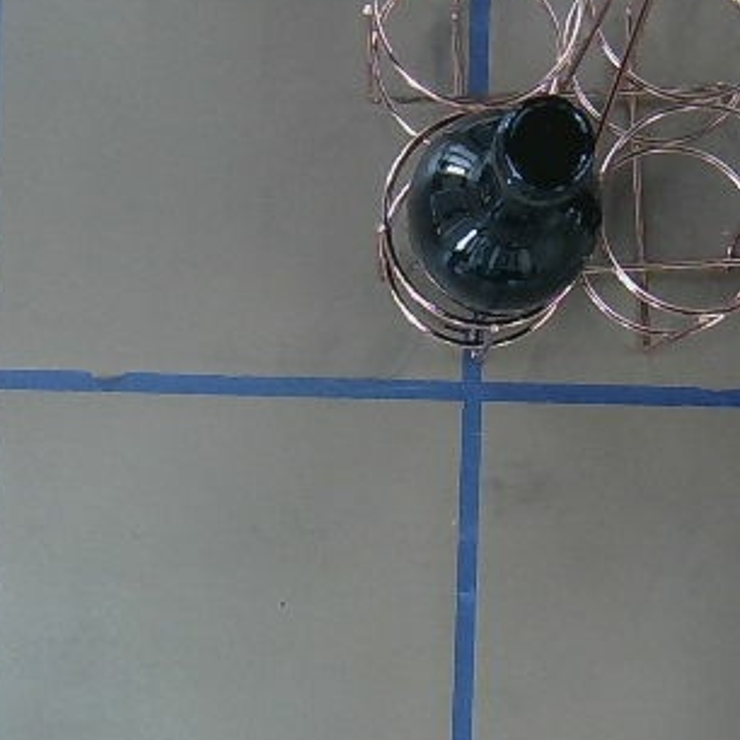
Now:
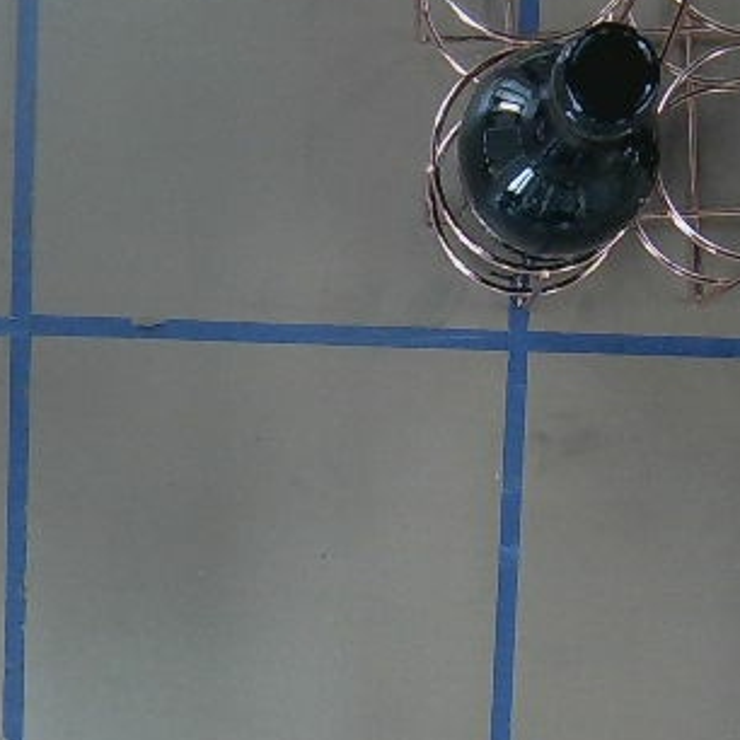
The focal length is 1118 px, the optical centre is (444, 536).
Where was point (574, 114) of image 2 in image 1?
[514, 182]
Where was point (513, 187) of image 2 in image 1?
[461, 247]
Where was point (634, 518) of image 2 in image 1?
[589, 563]
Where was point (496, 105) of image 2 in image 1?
[443, 168]
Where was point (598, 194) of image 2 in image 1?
[543, 254]
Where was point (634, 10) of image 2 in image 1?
[578, 74]
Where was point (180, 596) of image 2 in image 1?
[140, 646]
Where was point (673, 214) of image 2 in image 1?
[618, 270]
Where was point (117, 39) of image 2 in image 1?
[76, 101]
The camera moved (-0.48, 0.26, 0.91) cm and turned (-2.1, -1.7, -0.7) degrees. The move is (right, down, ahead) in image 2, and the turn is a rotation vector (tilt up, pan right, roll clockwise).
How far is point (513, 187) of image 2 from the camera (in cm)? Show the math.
Match in image 1: (461, 247)
Lens distortion: small
Without the rotation = (461, 247) rotated by (2.1, 1.7, 0.7) degrees = (498, 203)
Parallax in y = 203 − 187 = 16 px
Pixels from centre = 203 − 536 = -333 px
Depth = (focal length × move down − pixels from centre × move ahead) / parallax = (1118 × 0.26 − (-333) × 0.91) / 16 = (290.68 − (-303.03)) / 16 = 593.71 / 16 = 37.1 cm
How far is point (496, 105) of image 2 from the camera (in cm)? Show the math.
Match in image 1: (443, 168)
Lens distortion: small
Without the rotation = (443, 168) rotated by (2.1, 1.7, 0.7) degrees = (481, 122)
Parallax in y = 122 − 105 = 17 px
Pixels from centre = 122 − 536 = -414 px
Depth = (focal length × move down − pixels from centre × move ahead) / parallax = (1118 × 0.26 − (-414) × 0.91) / 17 = (290.68 − (-376.74)) / 17 = 667.42 / 17 = 39.3 cm
